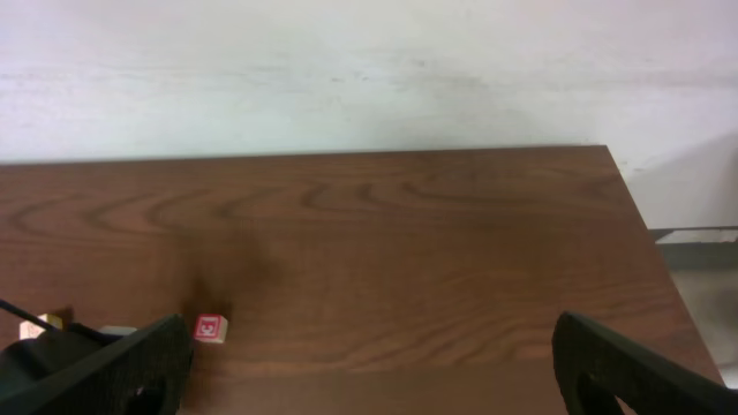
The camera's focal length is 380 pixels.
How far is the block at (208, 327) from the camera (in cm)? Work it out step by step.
Real size ≈ 3.7 cm
Edges: (196, 326), (226, 330)
Apparent size = √((226 − 196)² + (330 − 326)²) = 30 px
Distance = focal length × real size ÷ apparent size = 380 × 3.7 ÷ 30 = 46.9 cm
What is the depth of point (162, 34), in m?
0.489
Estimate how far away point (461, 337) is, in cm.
51.0
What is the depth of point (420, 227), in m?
0.591
